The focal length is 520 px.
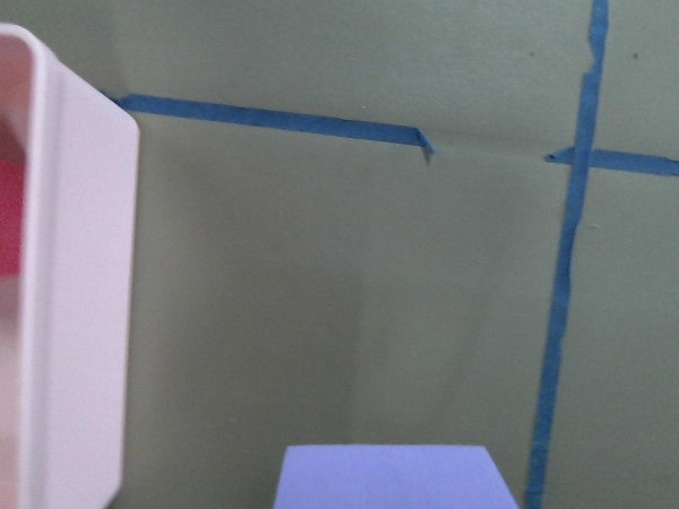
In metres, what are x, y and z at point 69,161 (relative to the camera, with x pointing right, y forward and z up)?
(-0.113, 0.221, 0.039)

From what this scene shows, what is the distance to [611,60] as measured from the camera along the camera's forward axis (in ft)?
0.941

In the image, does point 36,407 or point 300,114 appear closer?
point 36,407

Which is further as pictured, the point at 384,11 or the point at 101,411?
the point at 384,11

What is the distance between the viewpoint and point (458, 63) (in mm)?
292

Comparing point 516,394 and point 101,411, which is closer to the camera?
point 101,411

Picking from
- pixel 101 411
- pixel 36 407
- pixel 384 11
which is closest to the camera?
pixel 36 407

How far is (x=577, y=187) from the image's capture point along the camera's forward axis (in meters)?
0.290

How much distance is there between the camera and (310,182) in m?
0.300

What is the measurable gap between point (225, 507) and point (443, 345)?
0.160 meters

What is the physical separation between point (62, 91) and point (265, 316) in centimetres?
15.3

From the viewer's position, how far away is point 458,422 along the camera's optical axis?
0.979ft

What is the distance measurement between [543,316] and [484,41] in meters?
0.157

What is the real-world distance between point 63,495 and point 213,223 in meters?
0.153

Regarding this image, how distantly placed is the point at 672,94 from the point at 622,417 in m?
0.182

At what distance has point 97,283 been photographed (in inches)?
10.20

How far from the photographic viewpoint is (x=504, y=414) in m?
0.297

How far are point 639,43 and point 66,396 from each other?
34.1cm

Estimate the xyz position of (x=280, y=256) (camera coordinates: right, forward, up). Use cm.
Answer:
(-3.4, 30.2, -0.1)

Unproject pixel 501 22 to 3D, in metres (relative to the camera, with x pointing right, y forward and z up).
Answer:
(0.090, 0.290, 0.129)

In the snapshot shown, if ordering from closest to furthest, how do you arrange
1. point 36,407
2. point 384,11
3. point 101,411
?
point 36,407, point 101,411, point 384,11

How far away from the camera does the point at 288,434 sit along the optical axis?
0.305m

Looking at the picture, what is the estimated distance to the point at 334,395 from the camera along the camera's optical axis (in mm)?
303
